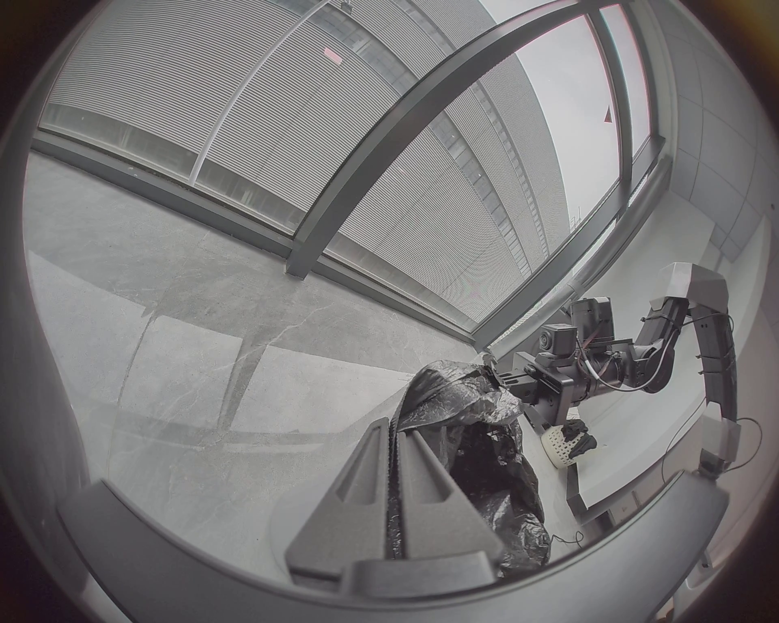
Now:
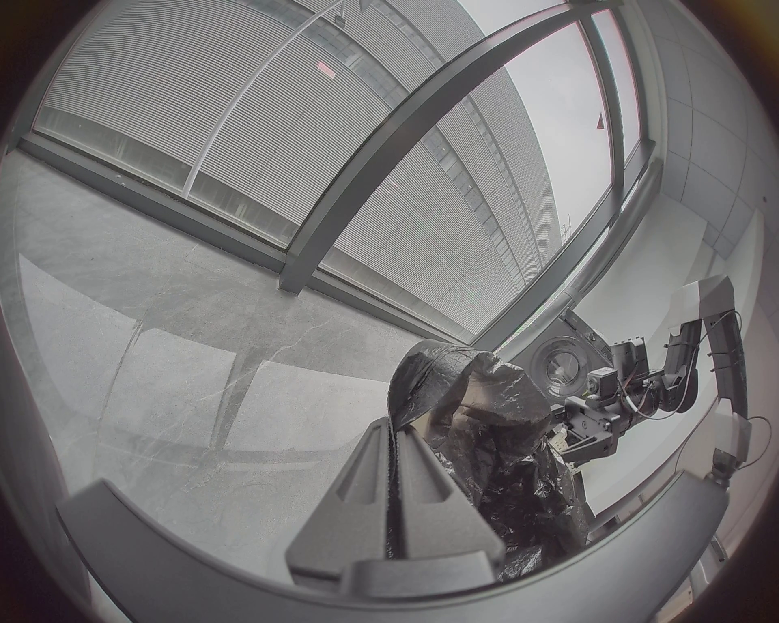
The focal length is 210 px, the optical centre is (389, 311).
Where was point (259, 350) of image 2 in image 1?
[268, 328]
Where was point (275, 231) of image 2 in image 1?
[281, 217]
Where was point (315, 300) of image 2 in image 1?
[320, 285]
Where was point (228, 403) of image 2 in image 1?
[237, 377]
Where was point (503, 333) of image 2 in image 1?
[507, 322]
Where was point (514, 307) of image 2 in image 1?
[519, 297]
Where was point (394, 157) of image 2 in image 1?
[400, 146]
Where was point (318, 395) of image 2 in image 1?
[320, 372]
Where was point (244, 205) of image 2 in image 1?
[250, 191]
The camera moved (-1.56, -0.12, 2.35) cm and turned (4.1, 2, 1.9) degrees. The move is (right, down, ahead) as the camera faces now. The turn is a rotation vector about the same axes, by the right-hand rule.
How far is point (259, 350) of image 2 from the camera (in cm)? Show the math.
Same point in image 1: (268, 328)
Lens distortion: too large to triangulate
Depth ≈ 36.8 cm
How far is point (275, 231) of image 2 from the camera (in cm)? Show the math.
Same point in image 1: (281, 217)
Lens distortion: too large to triangulate
Depth ≈ 59.5 cm
